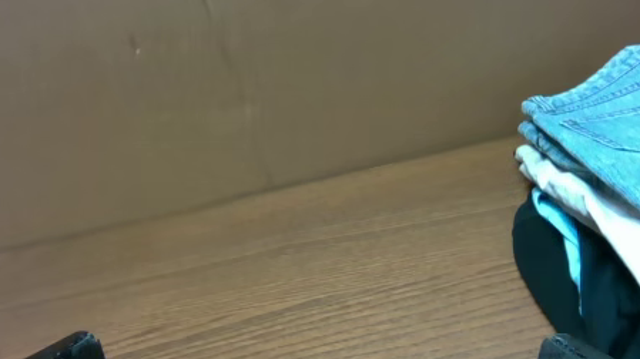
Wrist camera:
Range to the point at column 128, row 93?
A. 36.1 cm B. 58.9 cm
B. 58.9 cm

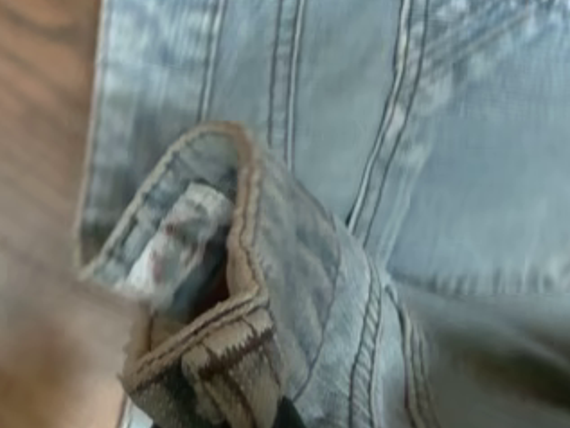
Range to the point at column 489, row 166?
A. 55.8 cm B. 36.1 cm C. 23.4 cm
C. 23.4 cm

